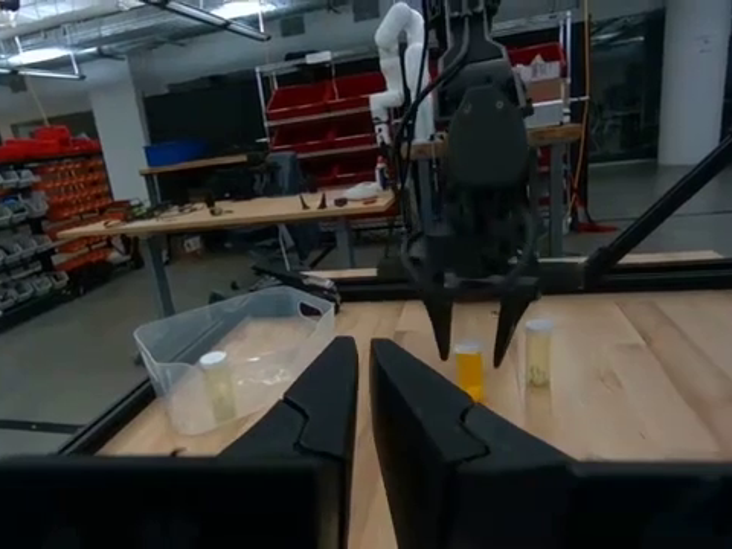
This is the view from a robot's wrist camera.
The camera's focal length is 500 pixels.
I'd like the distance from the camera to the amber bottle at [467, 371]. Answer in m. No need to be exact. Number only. 0.5
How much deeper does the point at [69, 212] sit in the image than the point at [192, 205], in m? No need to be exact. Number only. 0.6
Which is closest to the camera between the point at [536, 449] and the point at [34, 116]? point at [536, 449]
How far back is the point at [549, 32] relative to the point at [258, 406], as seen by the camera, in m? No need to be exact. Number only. 3.1
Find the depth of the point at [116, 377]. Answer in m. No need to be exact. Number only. 2.2
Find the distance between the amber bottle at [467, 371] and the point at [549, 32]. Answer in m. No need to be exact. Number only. 3.8
